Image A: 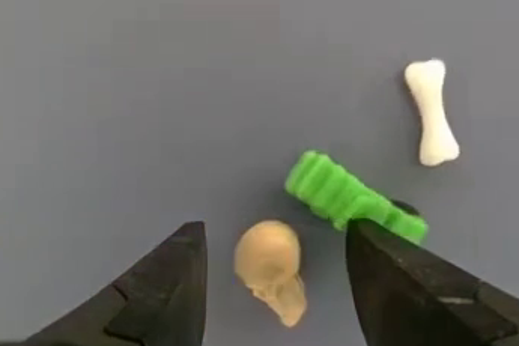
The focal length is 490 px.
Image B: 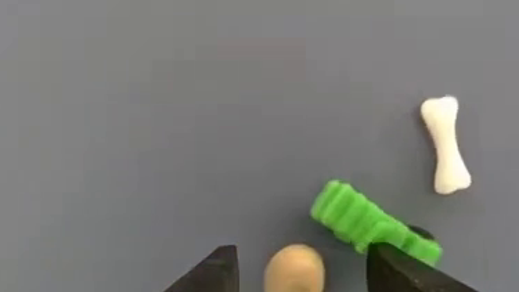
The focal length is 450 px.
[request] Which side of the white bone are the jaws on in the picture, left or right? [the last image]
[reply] Left.
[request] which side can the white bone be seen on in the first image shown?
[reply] Right.
